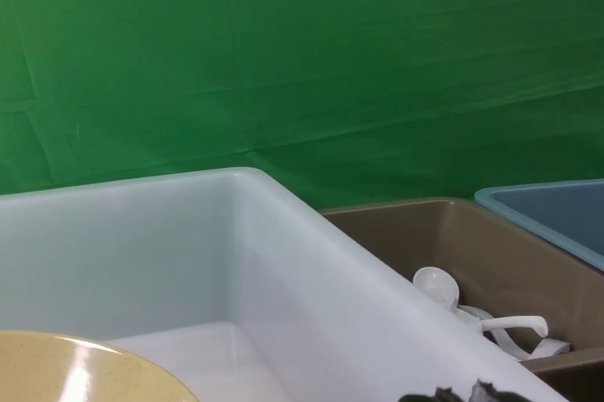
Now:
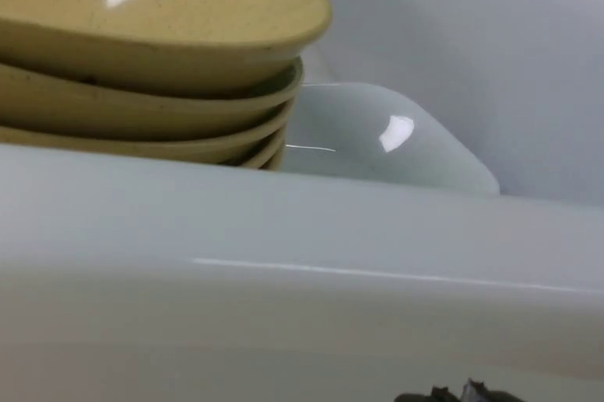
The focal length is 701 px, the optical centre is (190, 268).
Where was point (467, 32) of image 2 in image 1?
[348, 345]
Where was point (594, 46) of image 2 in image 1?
[436, 375]
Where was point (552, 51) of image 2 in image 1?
[410, 373]
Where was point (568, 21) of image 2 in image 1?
[413, 350]
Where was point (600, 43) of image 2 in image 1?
[440, 373]
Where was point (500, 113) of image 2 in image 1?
out of view
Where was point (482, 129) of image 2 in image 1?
out of view
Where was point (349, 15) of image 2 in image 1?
[260, 311]
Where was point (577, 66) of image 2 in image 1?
[431, 389]
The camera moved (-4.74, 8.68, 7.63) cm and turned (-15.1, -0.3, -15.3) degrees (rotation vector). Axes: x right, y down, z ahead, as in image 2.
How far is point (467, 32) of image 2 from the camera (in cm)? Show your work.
Same point in image 1: (348, 345)
Lens distortion: small
Without the rotation = (348, 345) rotated by (15.1, 0.3, 15.3) degrees = (350, 201)
Parallax in y = 201 - 32 = 169 px
Pixels from centre = 201 - 268 = -67 px
Depth = (focal length · move down - pixels from centre · move ahead) / parallax = (701 · 8.68 - (-67) · 7.63) / 169 = (6084.68 - (-511.21)) / 169 = 6595.89 / 169 = 39.0 cm
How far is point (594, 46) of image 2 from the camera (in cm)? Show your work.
Same point in image 1: (436, 375)
Lens distortion: small
Without the rotation = (436, 375) rotated by (15.1, 0.3, 15.3) degrees = (424, 252)
Parallax in y = 252 - 46 = 206 px
Pixels from centre = 252 - 268 = -16 px
Depth = (focal length · move down - pixels from centre · move ahead) / parallax = (701 · 8.68 - (-16) · 7.63) / 206 = (6084.68 - (-122.08)) / 206 = 6206.76 / 206 = 30.1 cm
